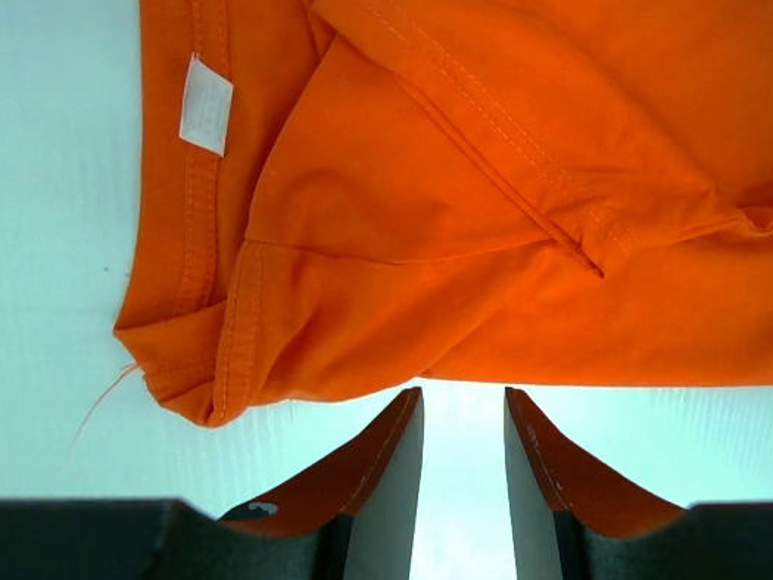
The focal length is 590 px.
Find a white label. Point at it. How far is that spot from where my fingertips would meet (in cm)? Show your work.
Where the fingertips would meet: pixel (457, 400), depth ≈ 14.9 cm
White label: pixel (208, 105), depth ≈ 19.9 cm
Ahead = object depth − fingertip depth = 19.9 − 14.9 = 5.0 cm
Right of the fingertips ≈ -8.6 cm
Down from the fingertips ≈ -9.5 cm
Distance = √(ahead² + right² + down²) = √(5.0² + (-8.6)² + (-9.5)²) = 13.8 cm
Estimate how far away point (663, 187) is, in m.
0.237
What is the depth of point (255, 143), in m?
0.213
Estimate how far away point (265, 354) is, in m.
0.214
